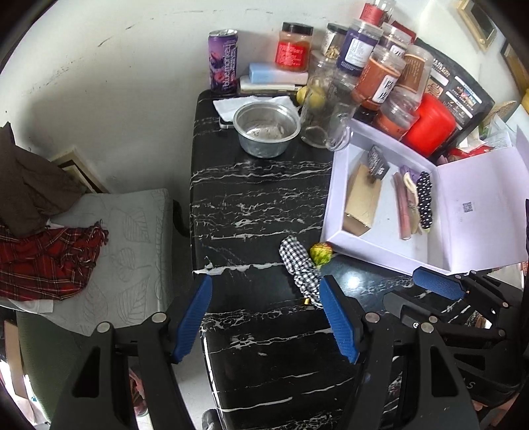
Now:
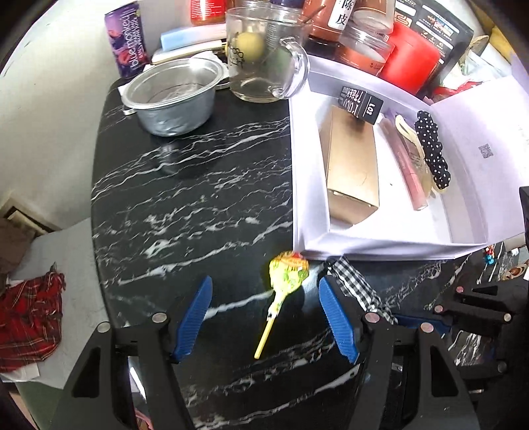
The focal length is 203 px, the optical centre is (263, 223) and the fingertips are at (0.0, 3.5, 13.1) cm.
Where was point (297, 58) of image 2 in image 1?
[345, 128]
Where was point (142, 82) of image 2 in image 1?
[243, 113]
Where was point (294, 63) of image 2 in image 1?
[343, 130]
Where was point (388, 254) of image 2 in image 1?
[375, 260]
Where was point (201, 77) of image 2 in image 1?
[282, 121]
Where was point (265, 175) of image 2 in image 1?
[312, 197]
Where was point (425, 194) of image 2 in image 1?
[411, 230]
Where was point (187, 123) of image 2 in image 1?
[271, 153]
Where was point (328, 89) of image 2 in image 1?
[364, 144]
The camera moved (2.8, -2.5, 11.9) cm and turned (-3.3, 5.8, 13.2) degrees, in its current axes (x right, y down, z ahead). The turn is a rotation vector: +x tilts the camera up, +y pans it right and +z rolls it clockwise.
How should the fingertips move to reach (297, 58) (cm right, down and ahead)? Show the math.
Same point in image 1: (345, 128)
Lens distortion: too large to triangulate
Estimated depth ≈ 12.4 cm
Right of the camera ≈ 2.8 cm
Down from the camera ≈ -13.6 cm
Offset = (right, down, depth) − fingertips = (2.8, -13.6, 12.4) − (0.0, 3.5, 13.1) = (2.8, -17.1, -0.7) cm
Would closing now pinch that exact spot? no
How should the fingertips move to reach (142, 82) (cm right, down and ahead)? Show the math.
Same point in image 1: (243, 113)
Lens distortion: too large to triangulate
Estimated depth ≈ 14.4 cm
Right of the camera ≈ -12.6 cm
Down from the camera ≈ -14.6 cm
Offset = (right, down, depth) − fingertips = (-12.6, -14.6, 14.4) − (0.0, 3.5, 13.1) = (-12.6, -18.1, 1.3) cm
Would closing now pinch that exact spot? no
